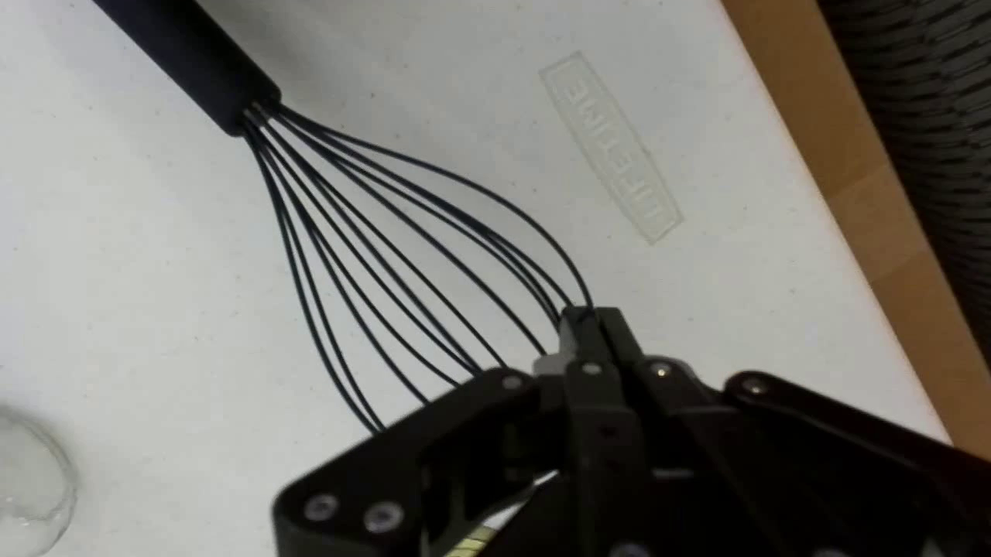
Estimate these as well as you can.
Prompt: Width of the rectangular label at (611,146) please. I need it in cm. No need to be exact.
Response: 2 cm

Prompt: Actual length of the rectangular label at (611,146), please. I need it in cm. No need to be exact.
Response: 8 cm

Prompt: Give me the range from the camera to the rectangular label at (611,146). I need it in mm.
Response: 212 mm

